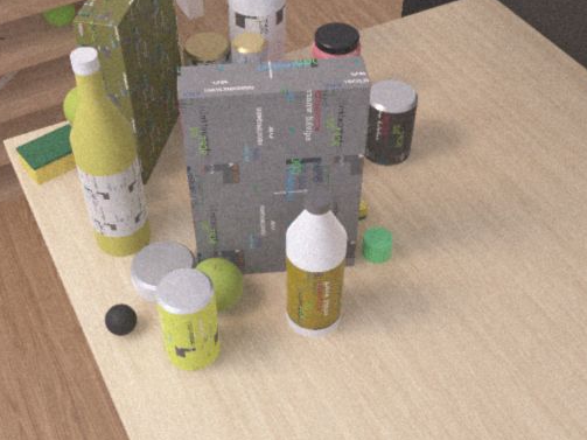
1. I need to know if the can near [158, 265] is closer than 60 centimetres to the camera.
nope
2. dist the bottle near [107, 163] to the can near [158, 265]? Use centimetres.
15.1 centimetres
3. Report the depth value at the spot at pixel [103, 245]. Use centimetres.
108.9 centimetres
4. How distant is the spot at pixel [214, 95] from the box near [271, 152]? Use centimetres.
10.3 centimetres
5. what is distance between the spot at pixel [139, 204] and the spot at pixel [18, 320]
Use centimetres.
112.0 centimetres
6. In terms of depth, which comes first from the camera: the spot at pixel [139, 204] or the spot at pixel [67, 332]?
the spot at pixel [139, 204]
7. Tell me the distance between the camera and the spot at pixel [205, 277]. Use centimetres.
91.5 centimetres
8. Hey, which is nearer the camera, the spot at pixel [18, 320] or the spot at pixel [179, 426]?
the spot at pixel [179, 426]
